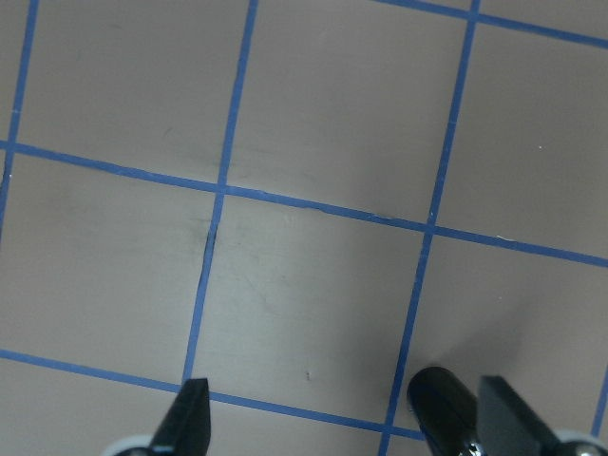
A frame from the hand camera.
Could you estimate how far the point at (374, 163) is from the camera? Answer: approximately 19.5 inches
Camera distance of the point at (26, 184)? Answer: approximately 19.6 inches
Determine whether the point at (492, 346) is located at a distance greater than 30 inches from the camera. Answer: no
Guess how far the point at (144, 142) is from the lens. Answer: approximately 19.5 inches
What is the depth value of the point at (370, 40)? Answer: approximately 19.2 inches
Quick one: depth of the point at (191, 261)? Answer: approximately 19.8 inches
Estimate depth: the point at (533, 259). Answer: approximately 19.7 inches
